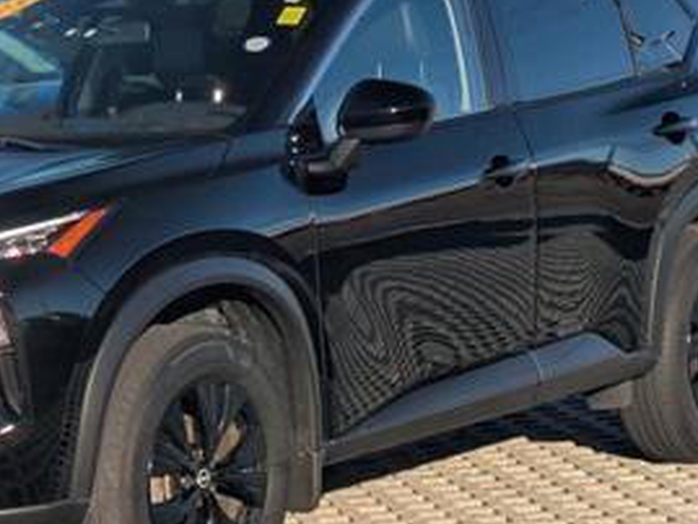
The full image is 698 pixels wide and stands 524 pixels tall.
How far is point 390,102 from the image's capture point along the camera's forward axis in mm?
6478

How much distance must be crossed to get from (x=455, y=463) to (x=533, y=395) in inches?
39.3

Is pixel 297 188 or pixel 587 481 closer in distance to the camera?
pixel 297 188

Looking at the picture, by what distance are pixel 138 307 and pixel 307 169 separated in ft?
2.71

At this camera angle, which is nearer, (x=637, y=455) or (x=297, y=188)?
(x=297, y=188)

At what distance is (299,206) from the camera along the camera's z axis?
6323 millimetres

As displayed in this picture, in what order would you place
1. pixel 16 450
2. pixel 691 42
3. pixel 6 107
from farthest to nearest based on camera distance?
pixel 691 42 > pixel 6 107 > pixel 16 450

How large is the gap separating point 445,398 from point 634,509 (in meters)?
1.04

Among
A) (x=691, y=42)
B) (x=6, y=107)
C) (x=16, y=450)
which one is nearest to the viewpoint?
(x=16, y=450)

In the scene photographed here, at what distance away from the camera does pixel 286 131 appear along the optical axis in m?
6.42

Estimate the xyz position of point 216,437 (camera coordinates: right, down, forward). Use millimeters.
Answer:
(-349, 461, 6049)

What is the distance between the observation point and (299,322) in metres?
6.23

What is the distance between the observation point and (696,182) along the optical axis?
7.89 m

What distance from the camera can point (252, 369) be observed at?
6075 mm

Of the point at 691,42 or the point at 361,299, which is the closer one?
the point at 361,299

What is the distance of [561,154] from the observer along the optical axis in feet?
23.9

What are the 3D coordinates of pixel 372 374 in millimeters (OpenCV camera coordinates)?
(66, 320, 6537)

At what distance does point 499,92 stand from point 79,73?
132cm

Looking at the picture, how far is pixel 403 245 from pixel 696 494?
1690 mm

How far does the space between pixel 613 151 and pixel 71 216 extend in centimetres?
235

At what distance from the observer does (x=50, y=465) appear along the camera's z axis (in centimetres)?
559

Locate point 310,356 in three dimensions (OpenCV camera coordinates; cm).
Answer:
(-11, 26, 627)

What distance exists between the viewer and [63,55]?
701 centimetres
